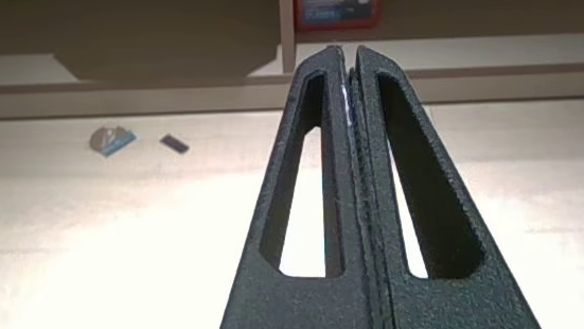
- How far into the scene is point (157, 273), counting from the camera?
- About 88.2 cm
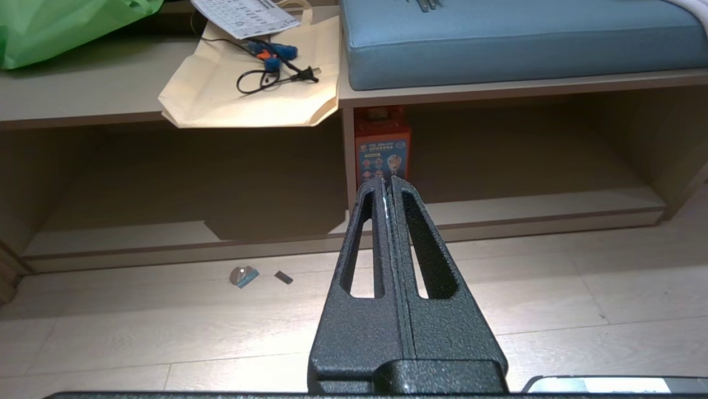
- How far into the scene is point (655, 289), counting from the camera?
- About 81.7 cm
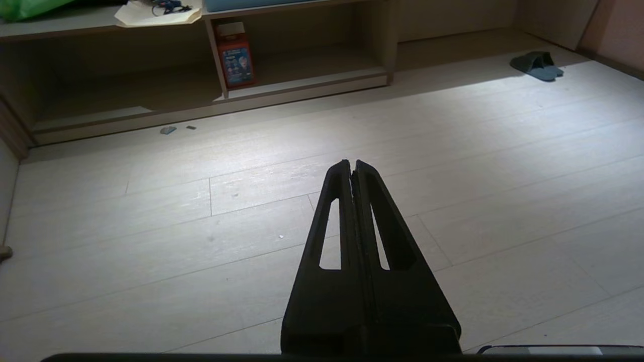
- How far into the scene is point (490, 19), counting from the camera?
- About 217.2 cm
